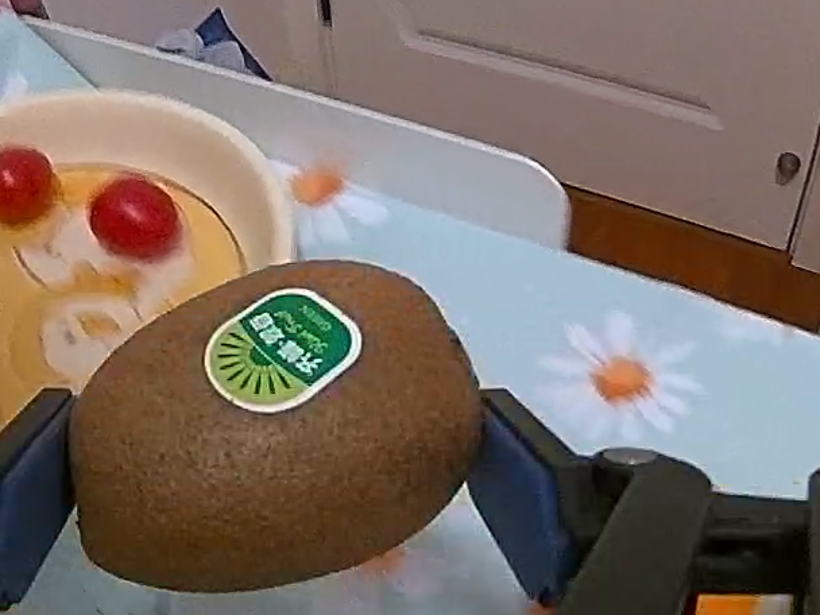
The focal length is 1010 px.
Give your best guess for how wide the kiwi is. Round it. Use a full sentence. Side to side, the width of the kiwi is about 0.05 m.
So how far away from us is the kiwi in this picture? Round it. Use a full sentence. From the lens, the kiwi is about 0.11 m away.
